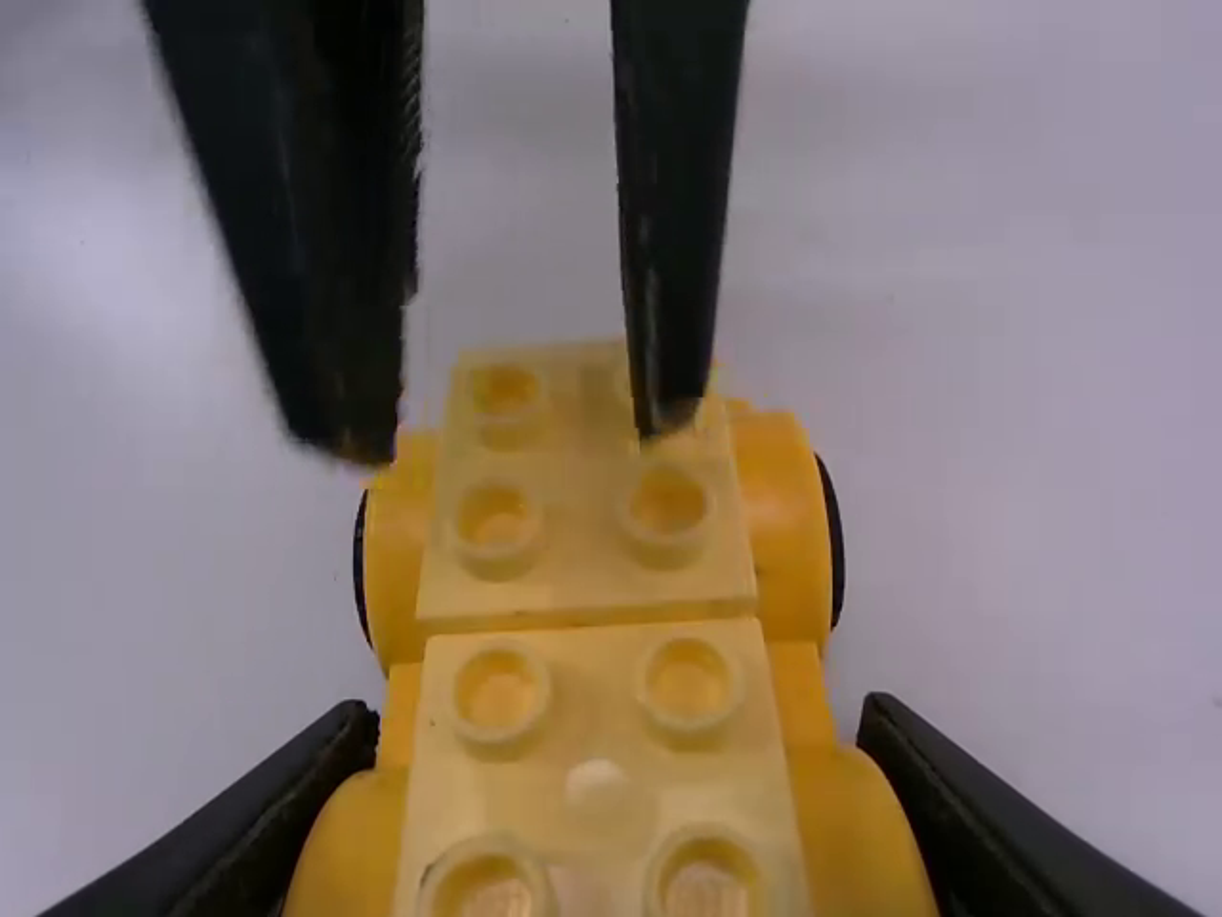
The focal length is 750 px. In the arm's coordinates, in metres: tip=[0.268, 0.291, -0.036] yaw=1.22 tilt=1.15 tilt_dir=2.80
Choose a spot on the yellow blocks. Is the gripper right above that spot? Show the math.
Yellow blocks: at (594, 709)
Where the gripper would land: (618, 742)
Error right in the image ≈ -0.001 m
Error up in the image ≈ -0.009 m (measured in the arm's xy plane; from this camera angle, the point appears above the landing spot)
Image right, in the arm's axes = (cos(yaw), sin(yaw)) = (cos(1.22), sin(1.22)) = (0.344, 0.939)
Image up, in the arm's axes = (-sin(yaw), cos(yaw)) = (-0.939, 0.344)
Move = error right · image right + error up · image up = -0.001 · (0.344, 0.939) + (-0.009) · (-0.939, 0.344) = (0.008, -0.004) m
Goal = tip + move = (0.268, 0.291) + (0.008, -0.004) = (0.276, 0.287) m
Distance to move = √(0.008² + (-0.004)²) = 0.009 m
Lined up (within 0.02 m)? 0.009 < 0.02, so yes
